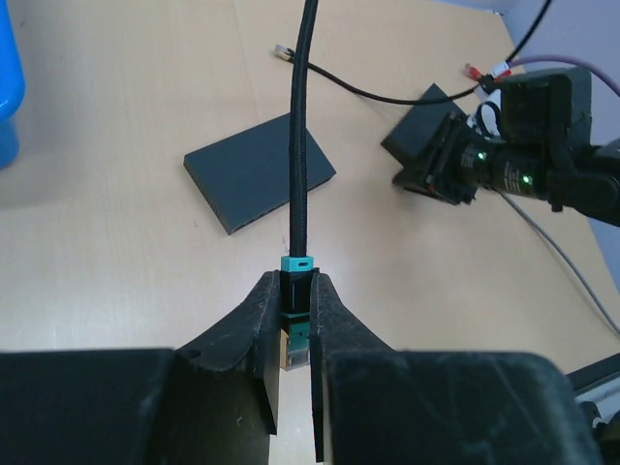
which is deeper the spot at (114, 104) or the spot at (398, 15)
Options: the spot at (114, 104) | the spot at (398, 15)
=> the spot at (398, 15)
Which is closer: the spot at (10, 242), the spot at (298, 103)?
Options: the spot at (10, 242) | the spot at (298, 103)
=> the spot at (298, 103)
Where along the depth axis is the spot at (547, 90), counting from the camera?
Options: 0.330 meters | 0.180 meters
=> 0.330 meters
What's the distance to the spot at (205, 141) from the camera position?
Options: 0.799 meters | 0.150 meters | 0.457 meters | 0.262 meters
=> 0.457 meters
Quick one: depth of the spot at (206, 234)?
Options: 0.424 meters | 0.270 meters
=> 0.424 meters
